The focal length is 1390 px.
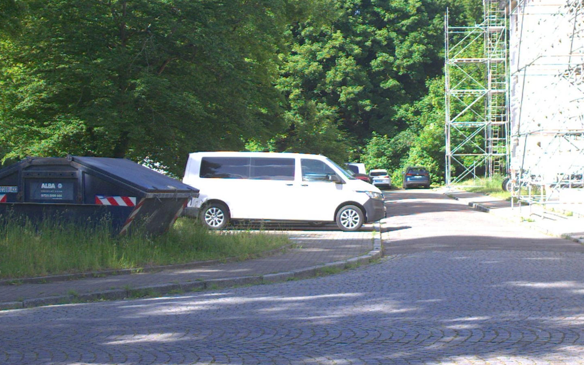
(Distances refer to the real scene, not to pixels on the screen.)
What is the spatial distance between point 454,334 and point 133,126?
40.0 m

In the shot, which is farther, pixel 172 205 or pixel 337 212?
pixel 337 212

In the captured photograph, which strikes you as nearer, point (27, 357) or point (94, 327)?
point (27, 357)

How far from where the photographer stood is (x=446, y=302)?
50.2ft

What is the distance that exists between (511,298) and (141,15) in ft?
118

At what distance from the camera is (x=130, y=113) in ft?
163

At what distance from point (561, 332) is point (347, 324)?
6.46 feet

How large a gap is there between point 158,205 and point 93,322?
26.0 feet

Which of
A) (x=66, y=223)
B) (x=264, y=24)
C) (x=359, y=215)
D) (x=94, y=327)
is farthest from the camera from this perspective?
(x=264, y=24)

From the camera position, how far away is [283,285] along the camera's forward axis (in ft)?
62.0

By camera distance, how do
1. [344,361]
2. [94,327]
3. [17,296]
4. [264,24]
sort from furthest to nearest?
[264,24] → [17,296] → [94,327] → [344,361]

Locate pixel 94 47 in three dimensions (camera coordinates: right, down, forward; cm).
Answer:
(-718, -487, 5054)

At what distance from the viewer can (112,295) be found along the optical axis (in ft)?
58.2

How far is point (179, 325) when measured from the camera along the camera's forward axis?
1308cm

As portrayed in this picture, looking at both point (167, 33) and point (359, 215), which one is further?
point (167, 33)

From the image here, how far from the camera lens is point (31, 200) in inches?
876

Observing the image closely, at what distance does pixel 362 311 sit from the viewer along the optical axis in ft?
47.6

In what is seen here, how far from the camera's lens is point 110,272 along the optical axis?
1968cm

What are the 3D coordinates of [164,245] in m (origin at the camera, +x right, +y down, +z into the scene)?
(-1.96, 0.97, 21.51)

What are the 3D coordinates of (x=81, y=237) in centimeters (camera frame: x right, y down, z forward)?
(-320, 83, 2123)

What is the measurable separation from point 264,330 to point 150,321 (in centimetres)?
166

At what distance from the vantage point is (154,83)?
4896 cm

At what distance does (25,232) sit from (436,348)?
10449 millimetres
